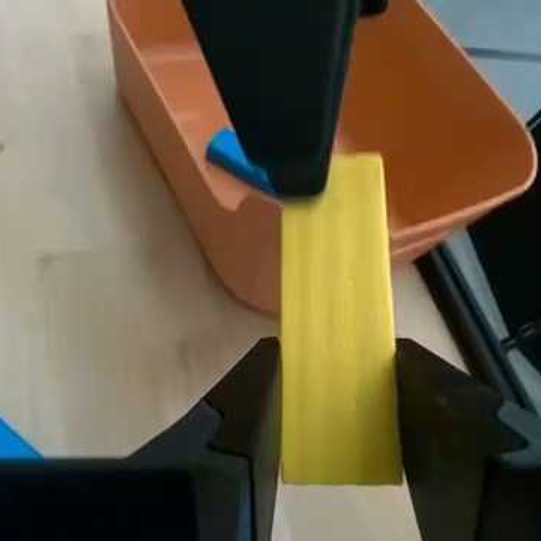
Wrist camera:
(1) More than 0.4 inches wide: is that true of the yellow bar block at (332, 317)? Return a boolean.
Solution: True
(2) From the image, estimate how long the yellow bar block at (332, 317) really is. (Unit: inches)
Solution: I'd say 2.7 inches.
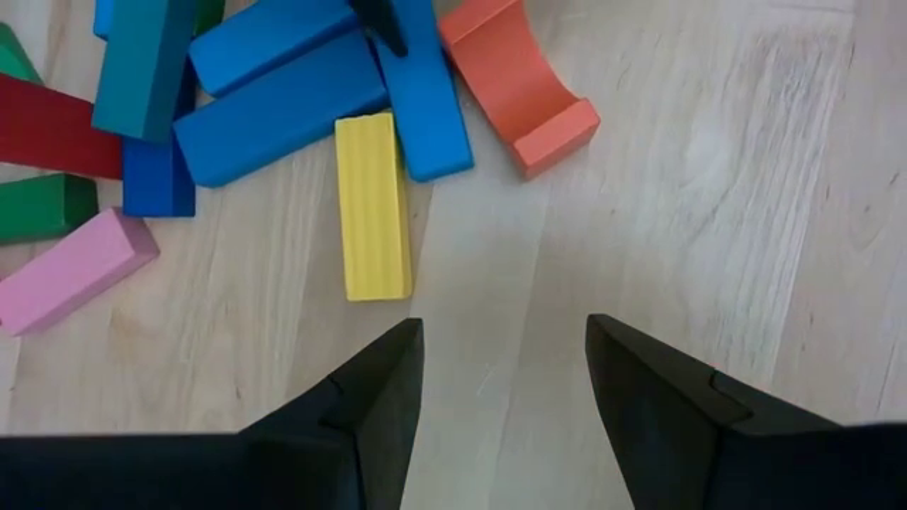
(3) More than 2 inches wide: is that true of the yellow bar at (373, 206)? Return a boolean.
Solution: False
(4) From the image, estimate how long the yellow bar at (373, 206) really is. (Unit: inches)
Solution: I'd say 2.8 inches.
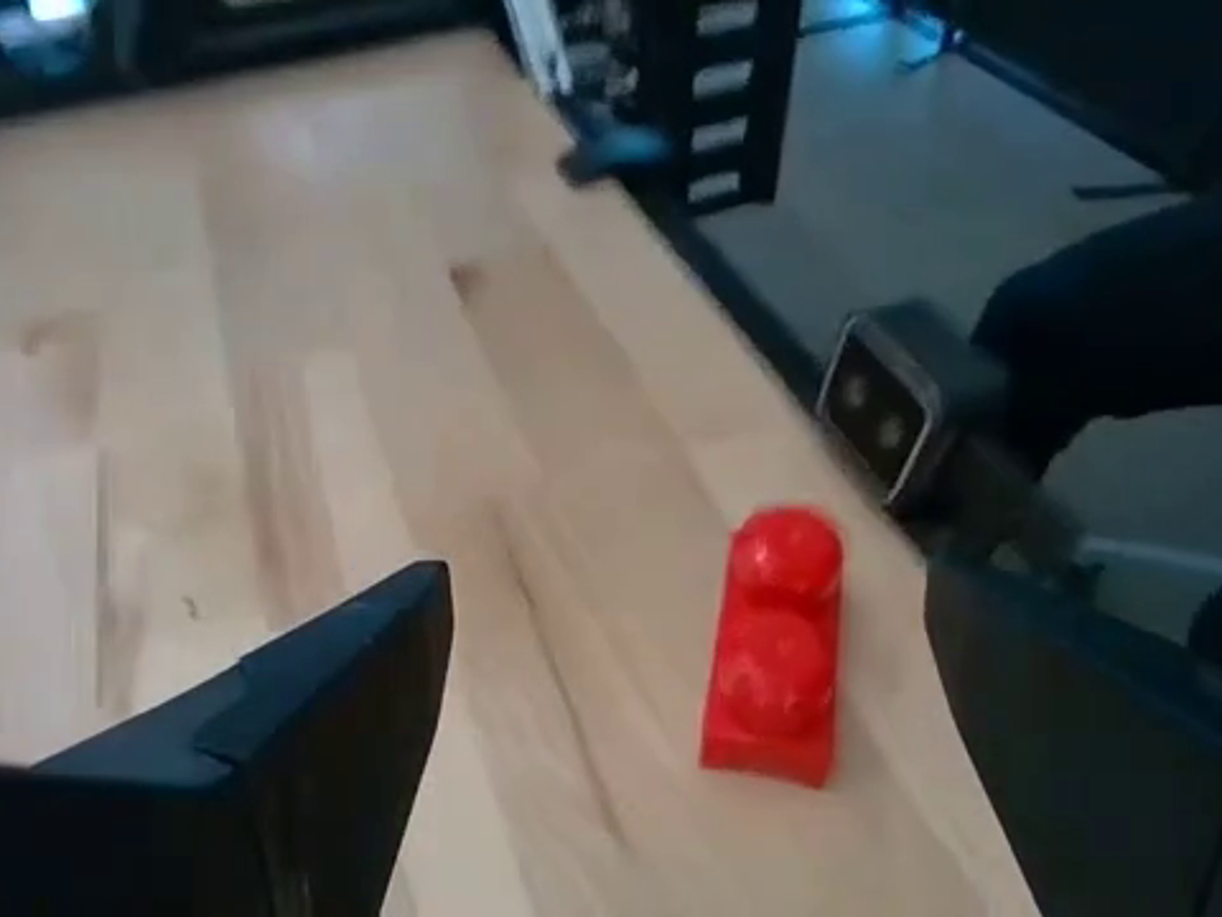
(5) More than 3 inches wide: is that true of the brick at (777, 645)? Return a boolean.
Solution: False
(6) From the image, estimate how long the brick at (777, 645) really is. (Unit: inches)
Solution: I'd say 2.6 inches.
